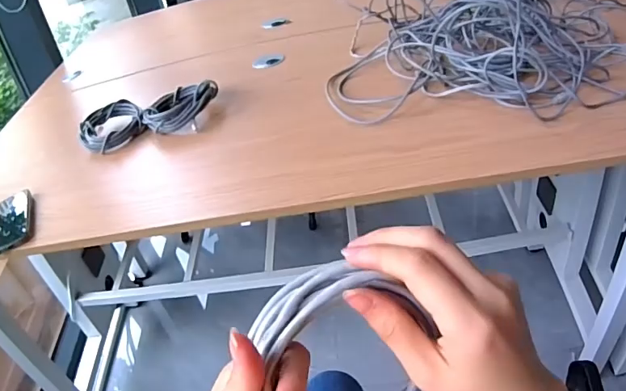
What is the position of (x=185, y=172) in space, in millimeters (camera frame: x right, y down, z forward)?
(-188, -34, 722)

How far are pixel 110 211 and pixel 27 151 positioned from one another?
0.43m

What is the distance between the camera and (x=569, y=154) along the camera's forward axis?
2.044ft

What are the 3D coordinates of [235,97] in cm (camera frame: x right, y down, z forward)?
(-14.4, -18.3, 90.8)

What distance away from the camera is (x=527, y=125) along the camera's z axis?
0.66 meters

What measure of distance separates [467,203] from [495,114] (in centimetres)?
153.9

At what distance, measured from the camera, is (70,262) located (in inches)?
45.38

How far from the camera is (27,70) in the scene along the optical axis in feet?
4.39

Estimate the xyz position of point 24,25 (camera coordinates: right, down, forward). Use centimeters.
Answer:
(-86.0, -52.4, 126.0)

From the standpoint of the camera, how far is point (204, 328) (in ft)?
4.98

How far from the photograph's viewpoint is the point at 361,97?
794 mm

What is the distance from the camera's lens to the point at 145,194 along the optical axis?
0.69 metres

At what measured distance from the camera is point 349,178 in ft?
2.11

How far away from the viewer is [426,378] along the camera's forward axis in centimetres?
21.9
